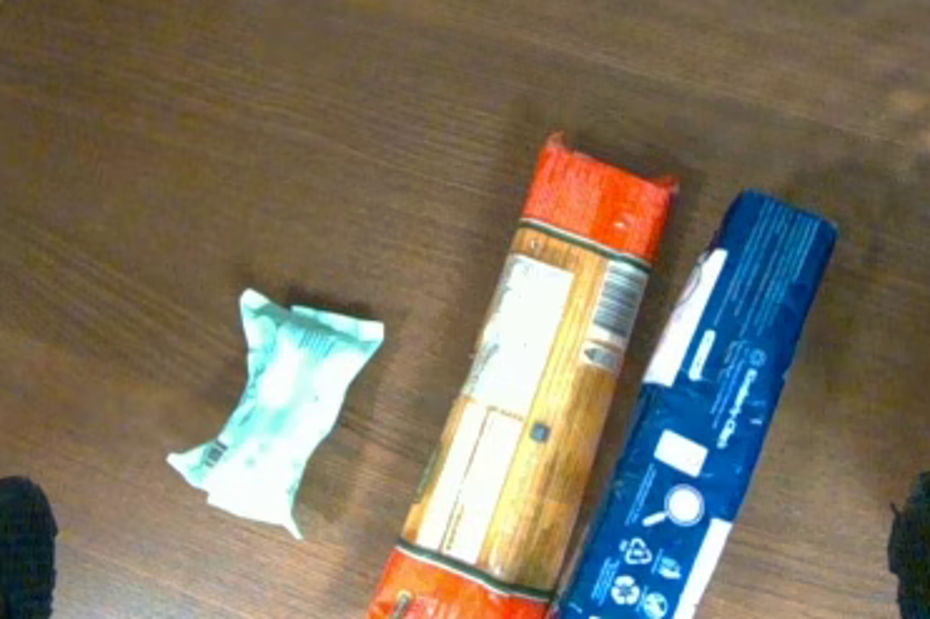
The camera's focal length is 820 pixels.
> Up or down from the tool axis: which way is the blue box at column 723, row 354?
Shift down.
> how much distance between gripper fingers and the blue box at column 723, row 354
12.4 in away.
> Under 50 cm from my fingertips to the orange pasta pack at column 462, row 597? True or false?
True.
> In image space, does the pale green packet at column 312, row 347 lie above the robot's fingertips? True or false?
True.
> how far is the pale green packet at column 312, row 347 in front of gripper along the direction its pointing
Approx. 12.0 in.
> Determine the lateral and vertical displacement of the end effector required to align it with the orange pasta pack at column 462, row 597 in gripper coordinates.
Shift 0.8 in left and 10.4 in down.
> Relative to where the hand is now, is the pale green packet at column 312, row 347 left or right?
Looks like left.
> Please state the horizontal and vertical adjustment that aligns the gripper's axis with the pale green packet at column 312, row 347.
It's 4.2 in left and 7.2 in down.
